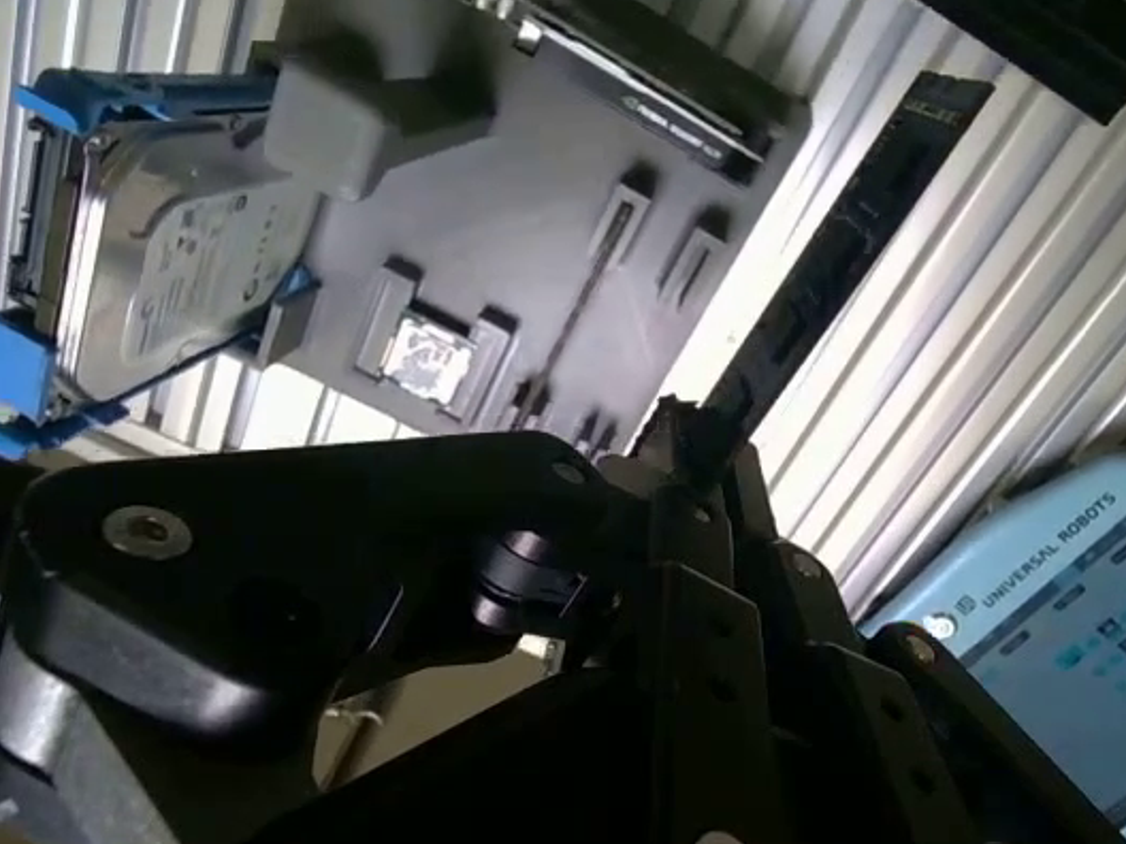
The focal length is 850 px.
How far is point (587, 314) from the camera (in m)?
0.39
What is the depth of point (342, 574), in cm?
7.8
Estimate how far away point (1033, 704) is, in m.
0.45
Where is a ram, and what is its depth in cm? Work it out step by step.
Location: (830, 250)
Opposite edges: (740, 406), (957, 80)
Size in the image = √((957 - 740)² + (406 - 80)²) = 392 px
Physical size ≈ 6.2 cm
Depth = focal length × physical size / size in the image = 850 × 6.2 / 392 = 13.4 cm
